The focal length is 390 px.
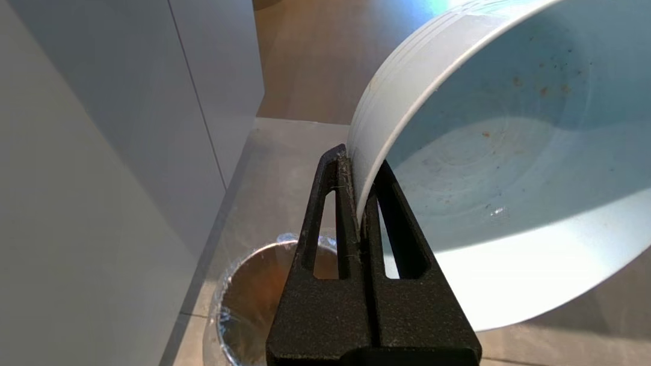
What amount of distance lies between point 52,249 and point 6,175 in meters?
0.088

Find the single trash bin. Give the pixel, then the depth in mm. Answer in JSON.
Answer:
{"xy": [260, 300], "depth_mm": 540}

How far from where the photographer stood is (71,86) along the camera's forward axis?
0.355m

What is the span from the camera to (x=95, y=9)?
1.219 feet

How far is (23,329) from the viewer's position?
33.4 cm

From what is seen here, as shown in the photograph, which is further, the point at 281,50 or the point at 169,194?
the point at 281,50

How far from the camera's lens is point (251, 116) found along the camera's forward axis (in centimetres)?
91.8

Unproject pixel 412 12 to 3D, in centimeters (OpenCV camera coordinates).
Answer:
(32.7, -64.5, 148.1)

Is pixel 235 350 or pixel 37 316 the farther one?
pixel 235 350

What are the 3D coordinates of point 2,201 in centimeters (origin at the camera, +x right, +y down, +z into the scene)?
(-25.3, 1.4, 29.8)

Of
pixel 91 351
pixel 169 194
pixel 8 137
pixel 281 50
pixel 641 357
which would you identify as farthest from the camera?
pixel 281 50

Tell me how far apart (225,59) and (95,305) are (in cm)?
47.3

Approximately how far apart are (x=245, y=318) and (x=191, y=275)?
0.708 feet

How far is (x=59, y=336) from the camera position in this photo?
1.249 ft

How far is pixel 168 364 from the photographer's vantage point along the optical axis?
0.692 m

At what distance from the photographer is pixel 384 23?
4.682 feet

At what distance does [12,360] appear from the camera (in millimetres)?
328

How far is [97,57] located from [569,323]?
87.7 cm
